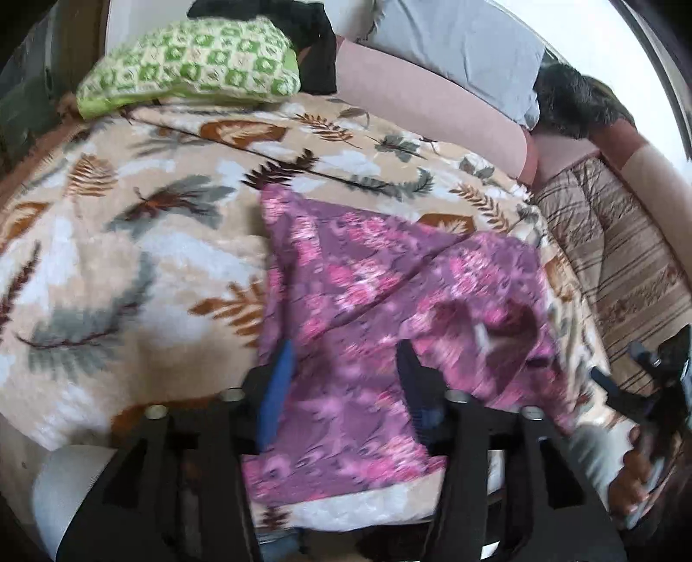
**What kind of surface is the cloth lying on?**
It is lying on a bed or sofa with a leaf-patterned cover.

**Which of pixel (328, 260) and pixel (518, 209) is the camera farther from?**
pixel (518, 209)

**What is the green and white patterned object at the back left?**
It is a pillow.

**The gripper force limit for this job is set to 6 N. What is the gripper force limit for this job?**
The gripper force limit is 6 N.

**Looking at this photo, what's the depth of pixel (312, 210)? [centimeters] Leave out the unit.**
26.8

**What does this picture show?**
A purple floral cloth lies partly spread out on a leaf-patterned cover, with pillows behind it and black gripper arms in the foreground.

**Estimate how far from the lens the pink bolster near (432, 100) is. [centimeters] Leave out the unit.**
53.7

